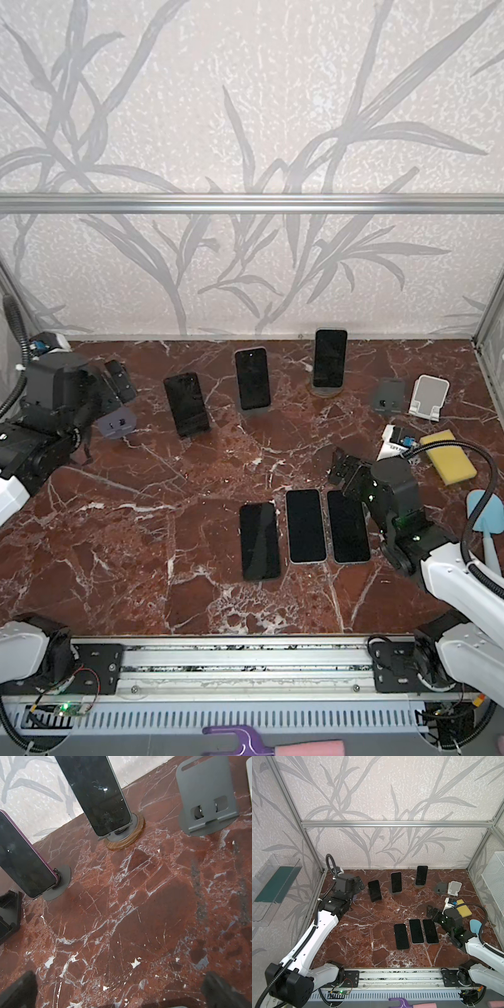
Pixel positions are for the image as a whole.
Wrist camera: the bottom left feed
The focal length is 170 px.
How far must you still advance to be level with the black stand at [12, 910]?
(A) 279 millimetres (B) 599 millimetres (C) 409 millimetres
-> (A)
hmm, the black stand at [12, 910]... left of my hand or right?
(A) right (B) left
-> (B)
